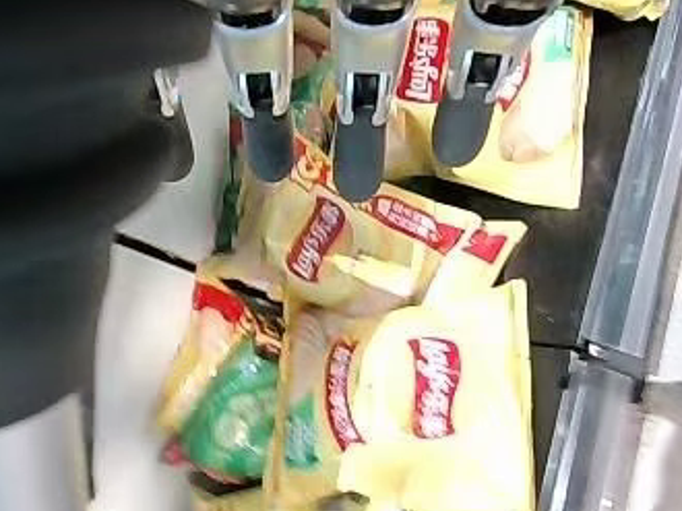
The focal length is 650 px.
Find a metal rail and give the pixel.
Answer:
(654, 149)

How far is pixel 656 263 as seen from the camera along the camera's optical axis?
0.48 metres

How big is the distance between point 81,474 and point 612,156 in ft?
1.62

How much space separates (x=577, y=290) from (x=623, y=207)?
0.214 ft

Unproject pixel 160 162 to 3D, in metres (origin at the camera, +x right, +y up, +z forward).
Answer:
(-0.018, 0.009, 0.063)

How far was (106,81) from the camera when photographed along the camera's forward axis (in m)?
0.05

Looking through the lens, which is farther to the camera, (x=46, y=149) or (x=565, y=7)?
(x=565, y=7)

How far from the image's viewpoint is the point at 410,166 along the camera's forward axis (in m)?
0.54

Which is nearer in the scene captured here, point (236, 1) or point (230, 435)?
point (236, 1)

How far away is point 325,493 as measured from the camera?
0.46 m

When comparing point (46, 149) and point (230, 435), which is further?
point (230, 435)

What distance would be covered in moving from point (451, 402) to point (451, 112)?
0.974 ft

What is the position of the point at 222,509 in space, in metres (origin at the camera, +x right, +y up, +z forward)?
(-0.089, -0.192, 0.469)

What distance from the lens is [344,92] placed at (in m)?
0.17

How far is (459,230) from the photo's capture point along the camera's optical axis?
0.50 m

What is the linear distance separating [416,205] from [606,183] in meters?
0.13

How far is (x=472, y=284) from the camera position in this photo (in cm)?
48.1

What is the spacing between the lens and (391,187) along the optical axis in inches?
20.67
